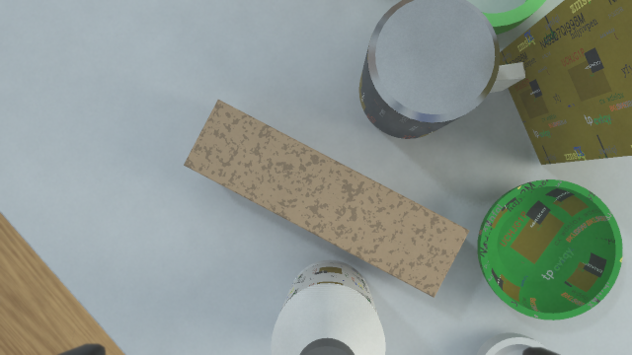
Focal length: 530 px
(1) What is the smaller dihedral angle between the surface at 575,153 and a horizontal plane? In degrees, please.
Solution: 90°
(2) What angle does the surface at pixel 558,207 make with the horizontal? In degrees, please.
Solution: 41°
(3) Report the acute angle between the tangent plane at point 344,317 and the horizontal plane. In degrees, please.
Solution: 60°
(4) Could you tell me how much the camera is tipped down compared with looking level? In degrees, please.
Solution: 88°
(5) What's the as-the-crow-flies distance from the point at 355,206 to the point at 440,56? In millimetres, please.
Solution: 109 millimetres
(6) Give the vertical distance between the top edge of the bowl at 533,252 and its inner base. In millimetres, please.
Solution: 30 millimetres
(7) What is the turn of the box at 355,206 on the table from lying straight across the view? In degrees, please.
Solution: 28°
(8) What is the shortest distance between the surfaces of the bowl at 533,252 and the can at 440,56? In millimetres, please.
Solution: 63 millimetres
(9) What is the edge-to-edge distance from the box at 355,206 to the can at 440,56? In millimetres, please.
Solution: 38 millimetres
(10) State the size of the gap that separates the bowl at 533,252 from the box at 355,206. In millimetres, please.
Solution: 14 millimetres
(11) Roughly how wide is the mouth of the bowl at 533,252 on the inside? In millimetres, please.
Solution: 87 millimetres
